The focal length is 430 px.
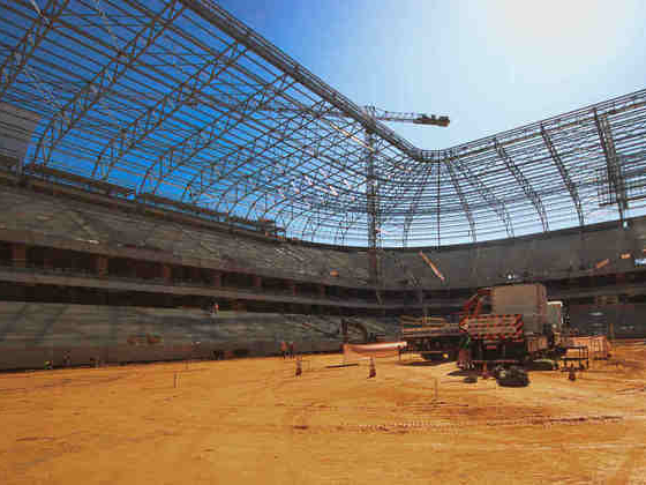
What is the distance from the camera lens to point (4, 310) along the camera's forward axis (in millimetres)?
28539

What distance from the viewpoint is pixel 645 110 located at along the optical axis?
3390 centimetres

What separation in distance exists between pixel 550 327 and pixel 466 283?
42623mm

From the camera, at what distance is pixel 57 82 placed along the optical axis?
30.7 m

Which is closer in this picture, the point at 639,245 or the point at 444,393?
the point at 444,393

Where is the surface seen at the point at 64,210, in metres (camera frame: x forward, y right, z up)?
(39.48, -22.13, 2.73)

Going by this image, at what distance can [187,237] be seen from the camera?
4710cm

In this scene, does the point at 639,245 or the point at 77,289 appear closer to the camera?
the point at 77,289

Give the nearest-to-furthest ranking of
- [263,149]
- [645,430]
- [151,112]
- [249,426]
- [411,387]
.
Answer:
[645,430] → [249,426] → [411,387] → [151,112] → [263,149]

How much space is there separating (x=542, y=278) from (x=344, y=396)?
51.7 meters

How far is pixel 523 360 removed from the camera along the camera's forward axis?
16088 mm

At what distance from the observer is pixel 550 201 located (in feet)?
175

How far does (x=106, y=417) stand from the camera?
30.1 ft

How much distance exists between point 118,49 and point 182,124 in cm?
919

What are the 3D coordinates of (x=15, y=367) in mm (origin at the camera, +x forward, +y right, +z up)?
(23757, -15680, -6430)

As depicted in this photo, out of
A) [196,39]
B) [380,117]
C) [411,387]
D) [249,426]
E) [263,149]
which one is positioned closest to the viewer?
[249,426]

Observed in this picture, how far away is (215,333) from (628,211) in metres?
51.1

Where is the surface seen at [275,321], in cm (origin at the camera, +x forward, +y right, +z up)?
(4457, -473, -800)

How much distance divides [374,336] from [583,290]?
99.5 feet

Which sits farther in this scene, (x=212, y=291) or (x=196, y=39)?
(x=212, y=291)

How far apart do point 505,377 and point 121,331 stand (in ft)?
89.4

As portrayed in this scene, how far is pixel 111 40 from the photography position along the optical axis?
2763 centimetres

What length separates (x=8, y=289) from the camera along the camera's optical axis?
32560 mm
